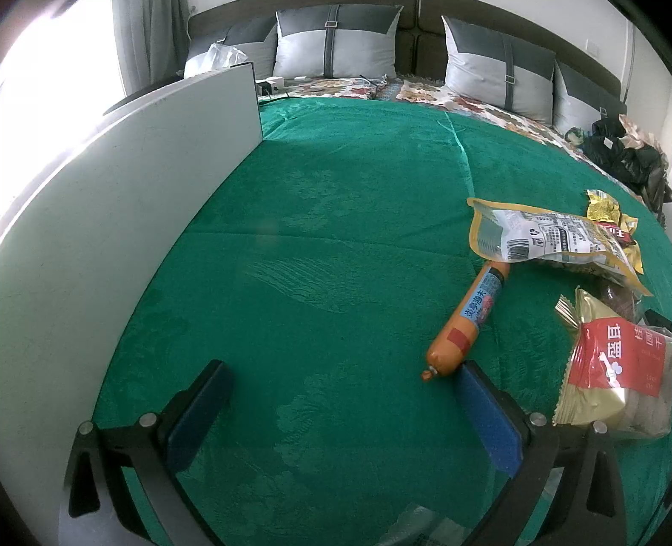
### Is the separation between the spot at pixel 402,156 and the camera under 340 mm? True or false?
True.

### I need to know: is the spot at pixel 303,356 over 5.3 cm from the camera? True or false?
True.

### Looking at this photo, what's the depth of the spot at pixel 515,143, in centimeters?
The spot at pixel 515,143 sits about 30.8 cm away.

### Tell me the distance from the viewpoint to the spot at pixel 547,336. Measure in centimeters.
11.3 cm, roughly.

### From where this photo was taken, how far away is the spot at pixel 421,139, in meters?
About 0.269 m.

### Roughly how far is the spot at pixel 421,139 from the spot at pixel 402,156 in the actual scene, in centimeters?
Approximately 6.4 cm.

